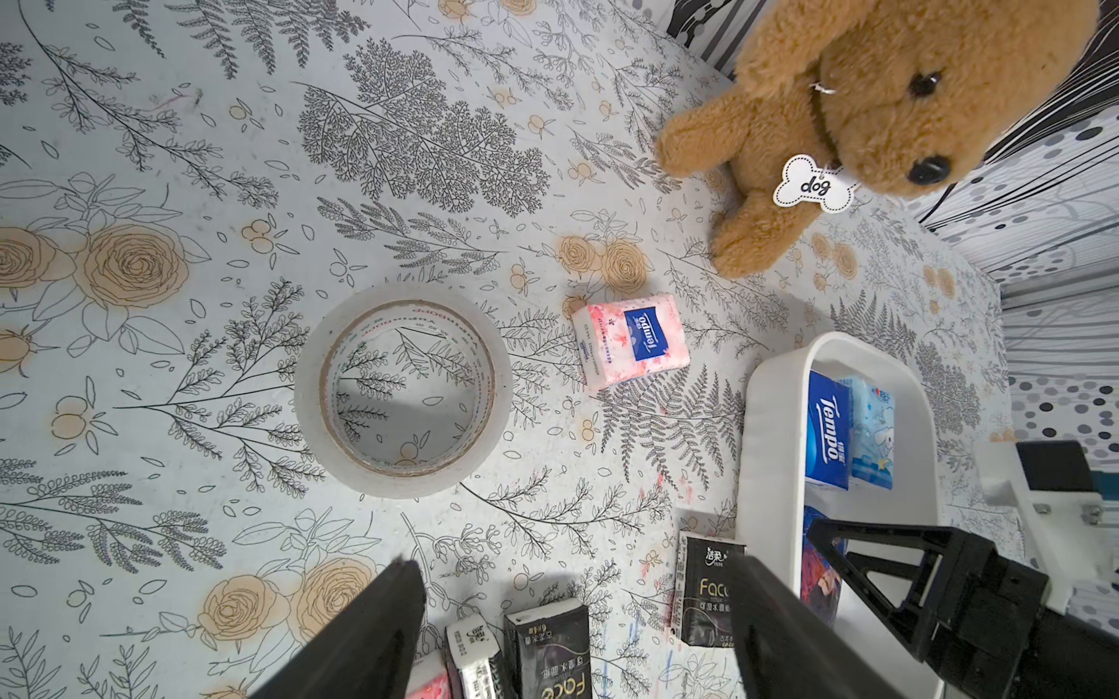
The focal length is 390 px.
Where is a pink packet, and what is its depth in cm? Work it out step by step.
Pixel: (627, 333)
Endpoints: (579, 351), (682, 325)
Apparent size = sqrt((682 - 579)^2 + (351 - 325)^2) = 106 px
True size: about 7.8 cm
Distance = focal length * true size / apparent size = 390 * 7.8 / 106 = 28.7 cm
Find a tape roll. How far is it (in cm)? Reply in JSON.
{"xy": [402, 370], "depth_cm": 23.0}
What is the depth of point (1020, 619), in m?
0.19
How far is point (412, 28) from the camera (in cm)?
26.8
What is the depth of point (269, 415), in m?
0.20
